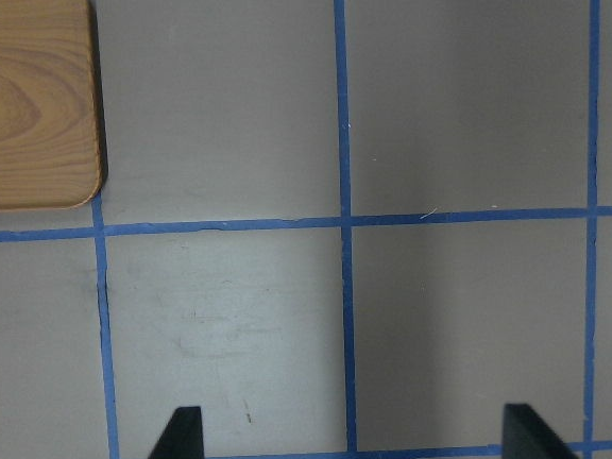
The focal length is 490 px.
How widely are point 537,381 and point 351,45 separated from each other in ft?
1.248

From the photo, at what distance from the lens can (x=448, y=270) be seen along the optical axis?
1.583 ft

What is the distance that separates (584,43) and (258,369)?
44.8 centimetres

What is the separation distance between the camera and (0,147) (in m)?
0.476

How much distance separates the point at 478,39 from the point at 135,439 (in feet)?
1.702

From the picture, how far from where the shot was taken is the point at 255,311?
1.599ft

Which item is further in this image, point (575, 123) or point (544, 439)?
point (575, 123)

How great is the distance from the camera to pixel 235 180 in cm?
47.9

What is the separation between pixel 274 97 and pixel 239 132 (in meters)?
0.047

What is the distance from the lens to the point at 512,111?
0.471m

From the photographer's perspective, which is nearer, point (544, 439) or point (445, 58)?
point (544, 439)

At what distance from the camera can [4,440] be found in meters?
0.498

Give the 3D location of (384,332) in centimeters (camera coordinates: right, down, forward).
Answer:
(7.8, 10.2, 48.7)

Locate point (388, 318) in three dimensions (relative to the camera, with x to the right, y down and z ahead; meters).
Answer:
(0.082, 0.088, 0.486)

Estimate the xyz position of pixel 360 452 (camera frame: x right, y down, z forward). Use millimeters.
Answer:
(56, 227, 496)

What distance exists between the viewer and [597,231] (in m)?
0.478

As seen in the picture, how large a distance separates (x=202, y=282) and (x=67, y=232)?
0.140 m

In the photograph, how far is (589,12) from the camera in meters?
0.464

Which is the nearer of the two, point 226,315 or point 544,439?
point 544,439

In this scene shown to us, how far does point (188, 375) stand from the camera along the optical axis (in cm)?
49.2

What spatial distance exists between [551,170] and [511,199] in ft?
0.156
